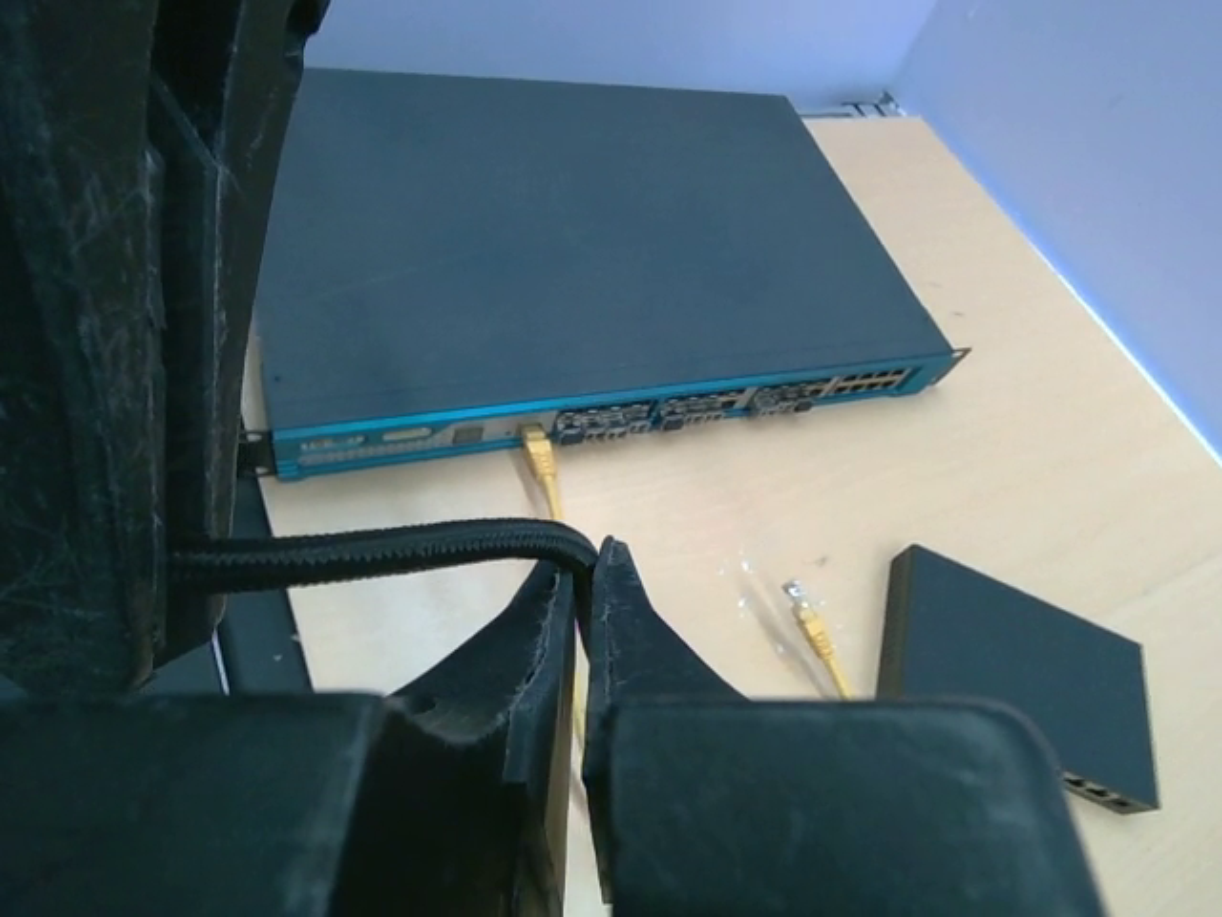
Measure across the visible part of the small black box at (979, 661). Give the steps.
Actual span ≈ 16.0 cm
Edges: (887, 620), (1150, 738)
Span in pixels = √((1150 − 887)² + (738 − 620)²) = 288 px
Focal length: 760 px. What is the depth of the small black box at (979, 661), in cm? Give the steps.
Distance from the camera = focal length × actual span ÷ span in pixels = 760 × 16.0 ÷ 288 = 42.2 cm
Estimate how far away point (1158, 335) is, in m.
0.64
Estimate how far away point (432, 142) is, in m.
0.49
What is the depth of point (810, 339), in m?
0.49
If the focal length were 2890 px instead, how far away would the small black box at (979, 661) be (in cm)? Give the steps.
Distance from the camera = focal length × actual span ÷ span in pixels = 2890 × 16.0 ÷ 288 = 160.6 cm
